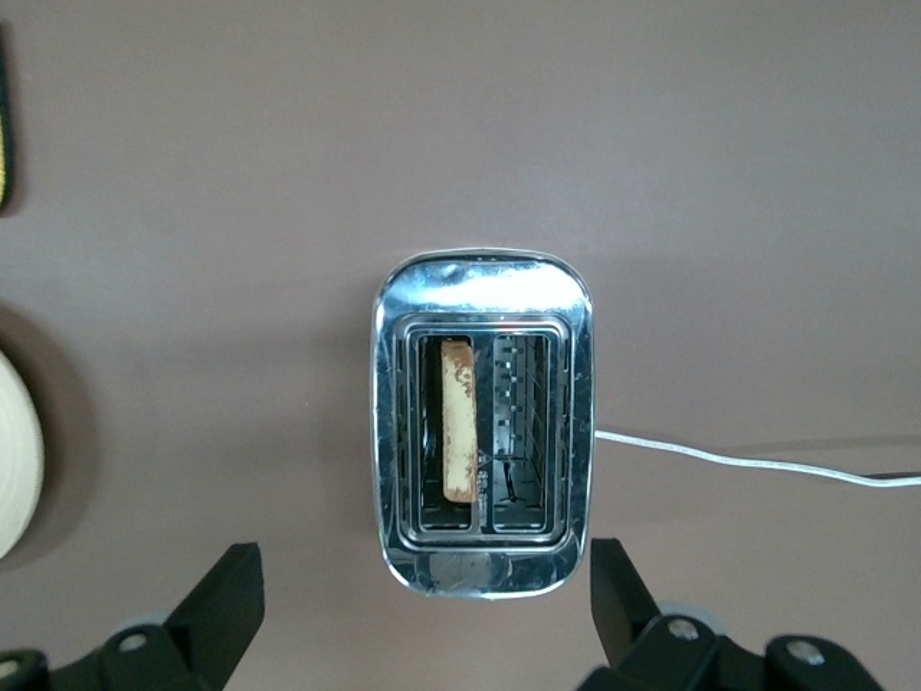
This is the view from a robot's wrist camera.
Is 50 centimeters more than the distance from the fingertips to the toaster at (482, 418)? Answer in JSON.
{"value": true}
